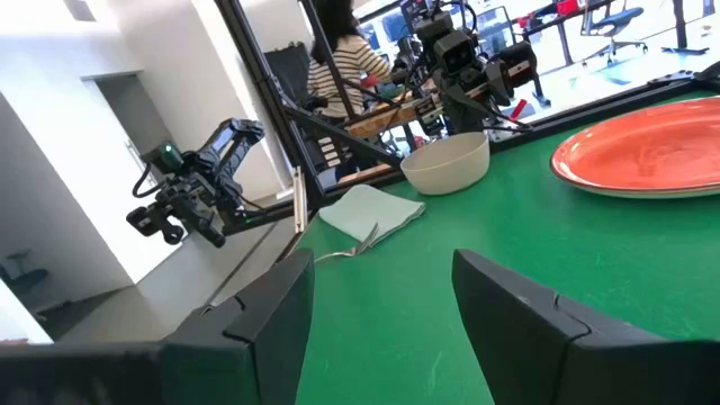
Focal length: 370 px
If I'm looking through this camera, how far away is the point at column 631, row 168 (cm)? 46.5 cm from the camera.
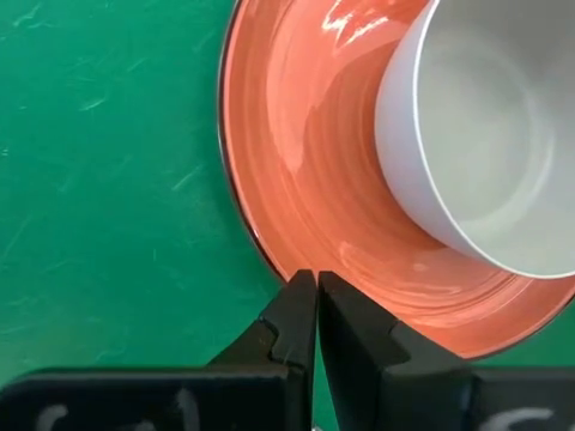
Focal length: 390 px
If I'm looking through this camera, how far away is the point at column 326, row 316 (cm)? 8.8 cm from the camera.
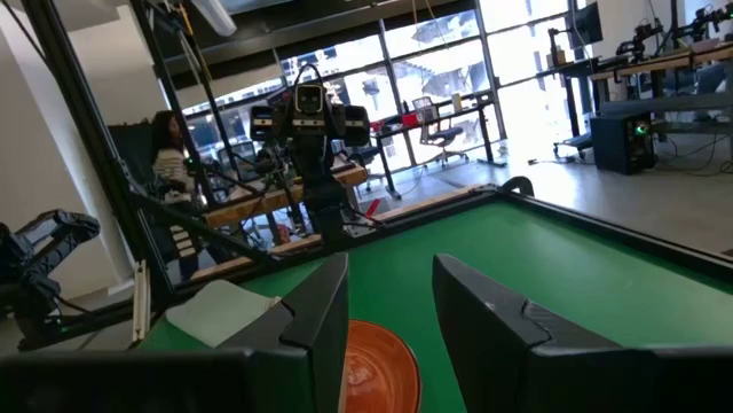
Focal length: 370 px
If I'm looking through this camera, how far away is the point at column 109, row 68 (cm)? 424.6 cm from the camera.
